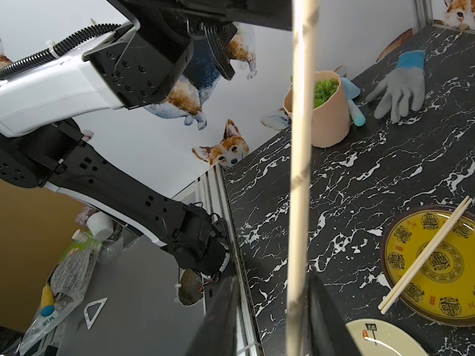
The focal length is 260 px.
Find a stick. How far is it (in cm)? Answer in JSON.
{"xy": [393, 294], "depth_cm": 34.3}
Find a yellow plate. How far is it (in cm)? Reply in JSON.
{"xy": [461, 289], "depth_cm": 32.8}
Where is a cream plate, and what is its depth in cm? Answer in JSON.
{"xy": [391, 351], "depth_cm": 32.1}
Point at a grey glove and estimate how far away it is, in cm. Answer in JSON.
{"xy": [401, 86], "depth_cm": 59.0}
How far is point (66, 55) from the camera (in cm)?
23.8
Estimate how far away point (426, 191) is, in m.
0.436
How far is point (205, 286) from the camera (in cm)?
52.1
